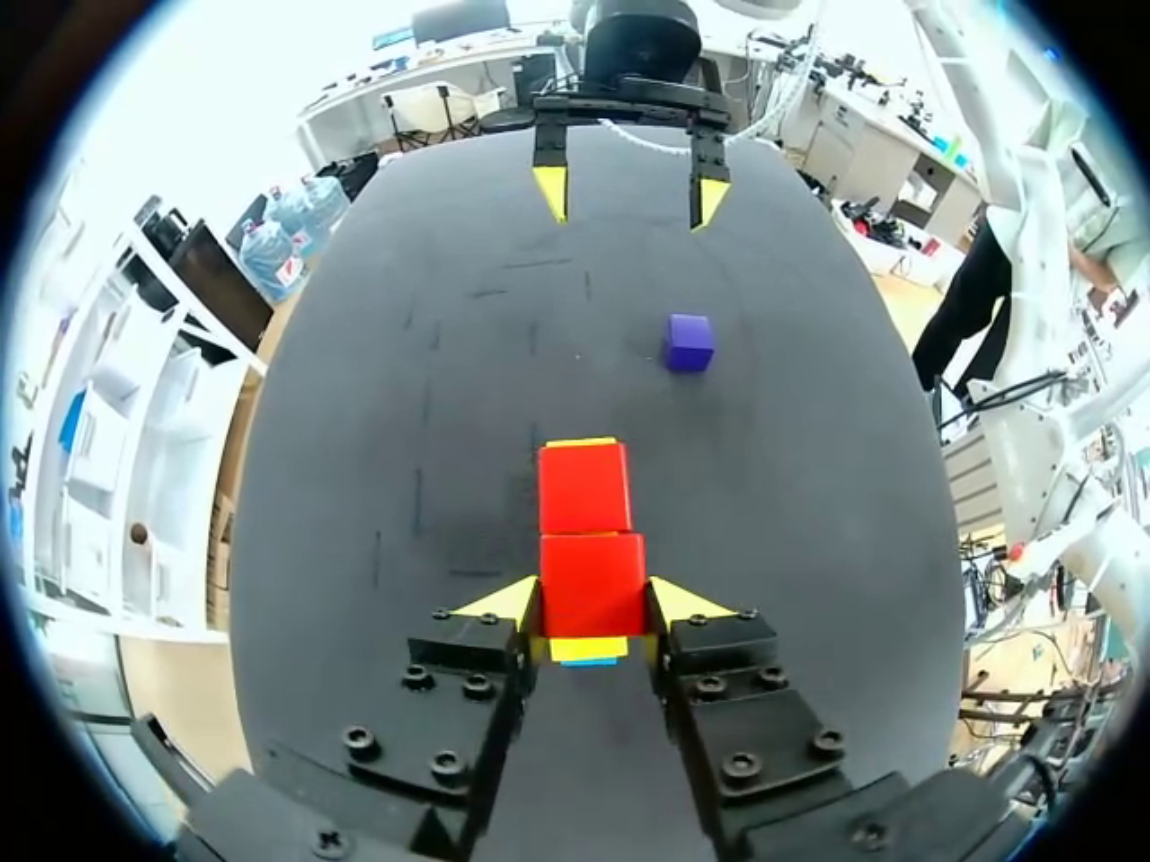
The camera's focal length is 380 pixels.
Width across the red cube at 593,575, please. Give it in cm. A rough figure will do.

3 cm

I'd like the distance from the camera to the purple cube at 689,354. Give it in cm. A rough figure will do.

26 cm

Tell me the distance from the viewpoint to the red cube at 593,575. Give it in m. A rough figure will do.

0.10 m

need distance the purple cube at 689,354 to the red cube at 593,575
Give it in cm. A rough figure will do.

20 cm

